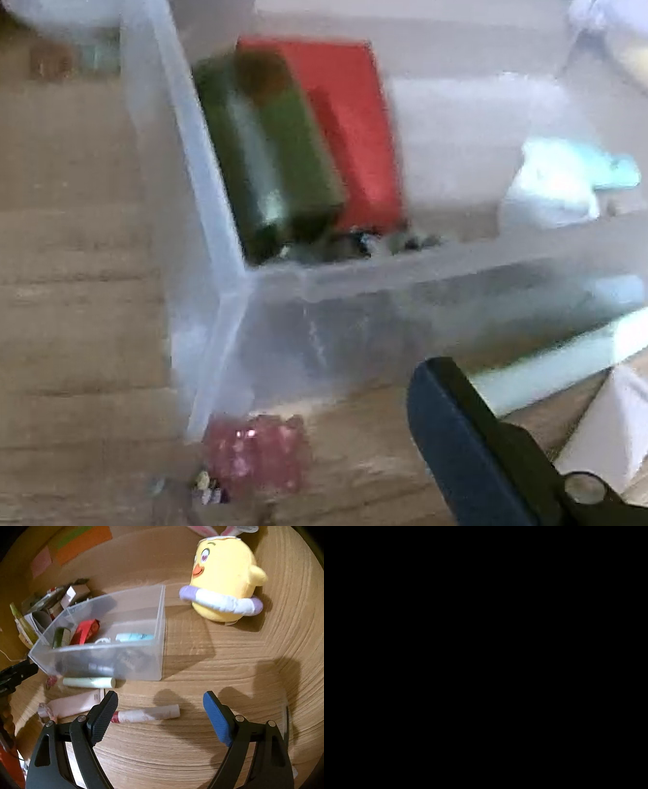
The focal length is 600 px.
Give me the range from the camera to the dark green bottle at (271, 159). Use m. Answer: Its depth is about 0.160 m.
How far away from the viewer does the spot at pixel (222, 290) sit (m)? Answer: About 0.098 m.
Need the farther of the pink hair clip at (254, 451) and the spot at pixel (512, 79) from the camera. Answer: The more distant is the spot at pixel (512, 79).
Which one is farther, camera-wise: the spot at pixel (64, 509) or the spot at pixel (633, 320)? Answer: The spot at pixel (633, 320) is farther.
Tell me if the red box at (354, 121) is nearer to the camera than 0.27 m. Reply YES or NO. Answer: YES
